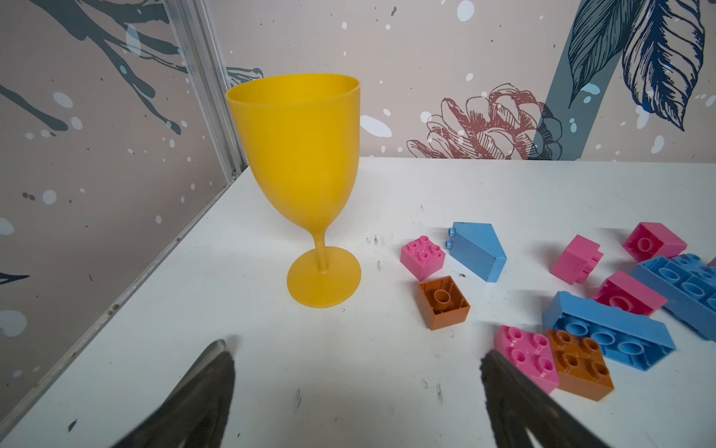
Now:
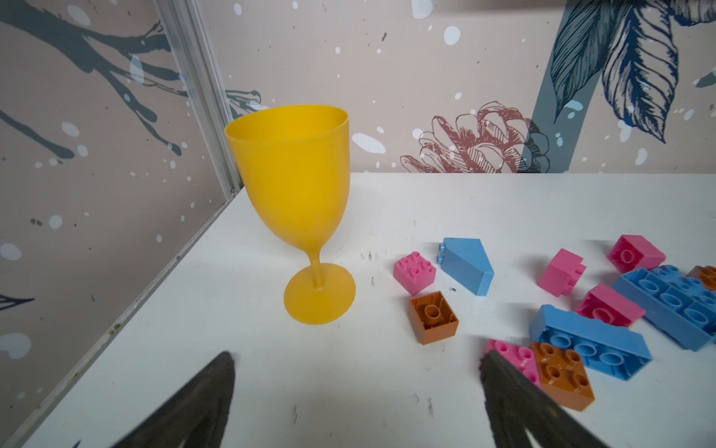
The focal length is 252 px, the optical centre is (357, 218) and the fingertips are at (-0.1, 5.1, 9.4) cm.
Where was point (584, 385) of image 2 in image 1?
[603, 374]
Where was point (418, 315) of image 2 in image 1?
[427, 299]
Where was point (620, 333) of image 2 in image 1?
[640, 321]
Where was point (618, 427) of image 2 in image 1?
[637, 418]
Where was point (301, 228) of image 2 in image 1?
[307, 204]
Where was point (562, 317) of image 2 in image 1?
[580, 304]
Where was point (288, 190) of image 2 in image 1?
[295, 159]
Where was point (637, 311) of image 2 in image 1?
[658, 299]
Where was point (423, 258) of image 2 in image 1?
[432, 242]
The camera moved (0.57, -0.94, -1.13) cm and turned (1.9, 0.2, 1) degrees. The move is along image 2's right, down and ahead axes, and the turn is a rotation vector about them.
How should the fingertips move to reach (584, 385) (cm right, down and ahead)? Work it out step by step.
In image 1: (603, 374)
Lens distortion: small
Corrected for the turn = (603, 374) rotated by (-1.9, -0.2, -1) degrees = (609, 381)
Disparity in x = 609 - 584 = 25 px
Pixels from centre = 609 - 357 = 252 px
Depth = (focal length * move right - pixels from centre * move ahead) / disparity = (252 * 0.57 - 252 * (-1.13)) / 25 = (143.64 - (-284.76)) / 25 = 428.4 / 25 = 17.1 cm
Right of the camera ≈ 15.5 cm
Down from the camera ≈ 10.6 cm
From the fingertips = (right, down, depth) - fingertips = (15.5, 10.6, 17.1) - (-0.1, 5.1, 9.4) = (15.6, 5.5, 7.7) cm
Between the fingers? no
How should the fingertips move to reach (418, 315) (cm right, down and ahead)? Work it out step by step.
In image 1: (427, 299)
Lens distortion: small
Corrected for the turn = (427, 299) rotated by (-1.9, -0.2, -1) degrees = (428, 307)
Disparity in x = 428 - 418 = 10 px
Pixels from centre = 428 - 357 = 71 px
Depth = (focal length * move right - pixels from centre * move ahead) / disparity = (252 * 0.57 - 71 * (-1.13)) / 10 = (143.64 - (-80.23)) / 10 = 223.87 / 10 = 22.4 cm
Right of the camera ≈ 5.5 cm
Down from the camera ≈ 8.0 cm
From the fingertips = (right, down, depth) - fingertips = (5.5, 8.0, 22.4) - (-0.1, 5.1, 9.4) = (5.6, 2.9, 13.0) cm
Between the fingers? no
